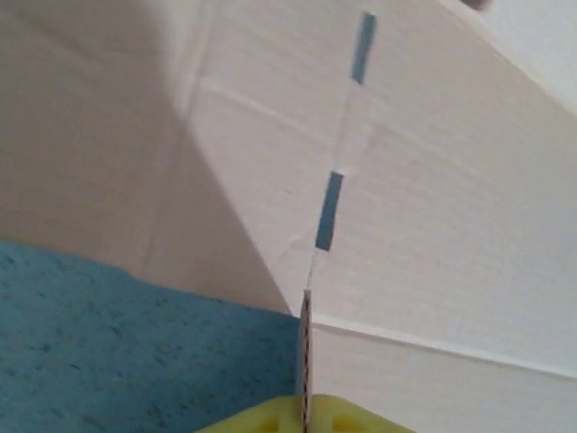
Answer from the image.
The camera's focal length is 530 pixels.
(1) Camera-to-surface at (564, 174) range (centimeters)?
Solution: 20.5 cm
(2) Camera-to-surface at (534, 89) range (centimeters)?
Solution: 19.0 cm
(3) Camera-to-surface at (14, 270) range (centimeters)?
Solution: 23.0 cm
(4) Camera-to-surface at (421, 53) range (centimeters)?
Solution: 15.9 cm
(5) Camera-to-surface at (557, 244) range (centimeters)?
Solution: 20.3 cm
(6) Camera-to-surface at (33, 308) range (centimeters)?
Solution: 22.3 cm
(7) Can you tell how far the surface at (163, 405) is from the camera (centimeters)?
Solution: 21.6 cm
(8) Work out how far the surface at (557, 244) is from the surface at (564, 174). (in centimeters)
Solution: 2.7 cm
